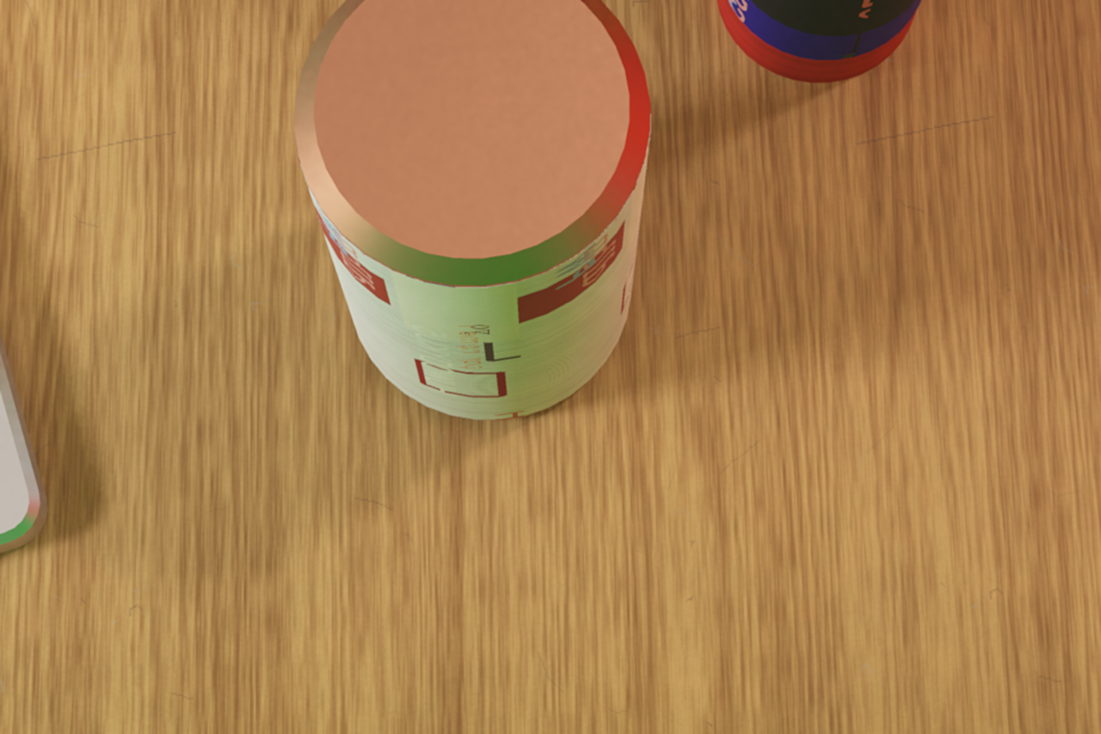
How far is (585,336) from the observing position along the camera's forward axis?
481mm

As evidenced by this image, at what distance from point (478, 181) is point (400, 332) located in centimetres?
5.8

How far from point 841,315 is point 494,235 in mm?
146

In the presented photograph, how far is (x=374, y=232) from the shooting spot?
41.2 centimetres

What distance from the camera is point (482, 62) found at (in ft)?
1.37

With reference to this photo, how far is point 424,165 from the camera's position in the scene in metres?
0.41

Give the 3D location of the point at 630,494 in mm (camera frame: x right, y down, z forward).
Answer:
(18, 29, 524)

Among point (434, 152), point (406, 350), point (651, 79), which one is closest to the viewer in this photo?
point (434, 152)

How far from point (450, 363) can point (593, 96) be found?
0.262 feet

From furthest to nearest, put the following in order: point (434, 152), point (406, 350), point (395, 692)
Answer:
point (395, 692) > point (406, 350) > point (434, 152)

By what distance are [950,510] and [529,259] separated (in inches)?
6.12

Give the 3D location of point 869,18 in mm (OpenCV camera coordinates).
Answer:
(72, -78, 510)

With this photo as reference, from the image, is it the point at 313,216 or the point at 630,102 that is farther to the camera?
the point at 313,216

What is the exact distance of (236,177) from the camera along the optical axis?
1.778 feet

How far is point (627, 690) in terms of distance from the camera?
1.683ft

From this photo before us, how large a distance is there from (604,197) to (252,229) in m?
0.15

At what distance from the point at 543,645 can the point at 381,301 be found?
10.9cm

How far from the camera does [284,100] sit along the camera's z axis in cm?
54.7

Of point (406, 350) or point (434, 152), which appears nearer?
point (434, 152)

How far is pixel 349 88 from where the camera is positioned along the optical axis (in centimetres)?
41.8

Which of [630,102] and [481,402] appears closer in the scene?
[630,102]

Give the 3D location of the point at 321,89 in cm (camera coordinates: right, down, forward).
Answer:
(-4.2, -5.1, 41.8)

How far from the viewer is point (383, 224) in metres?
0.41
